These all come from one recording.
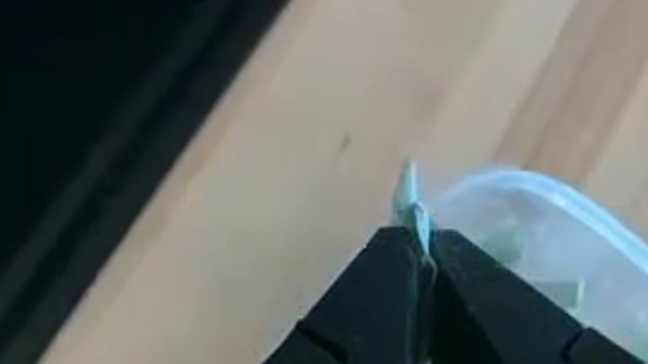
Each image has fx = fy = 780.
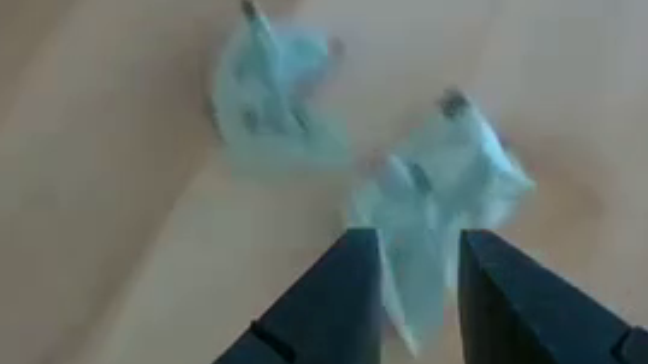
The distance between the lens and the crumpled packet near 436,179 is 0.177 m.
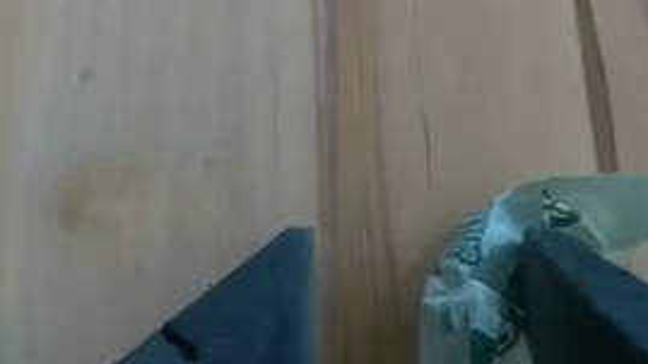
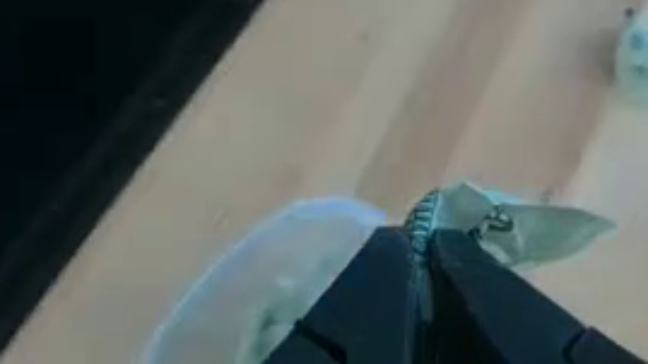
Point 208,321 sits 0.206 m from the camera.
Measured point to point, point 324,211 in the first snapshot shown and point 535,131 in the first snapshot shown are 0.062 m apart.
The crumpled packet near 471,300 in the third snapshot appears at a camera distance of 0.102 m.
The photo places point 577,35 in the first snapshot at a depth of 0.221 m.
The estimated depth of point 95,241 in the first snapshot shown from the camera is 0.208 m.
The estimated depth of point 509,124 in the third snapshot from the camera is 0.120 m.
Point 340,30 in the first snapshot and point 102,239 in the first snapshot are 0.086 m apart.
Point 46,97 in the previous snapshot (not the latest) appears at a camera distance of 0.115 m.
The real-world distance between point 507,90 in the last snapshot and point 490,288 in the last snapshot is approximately 0.231 m.
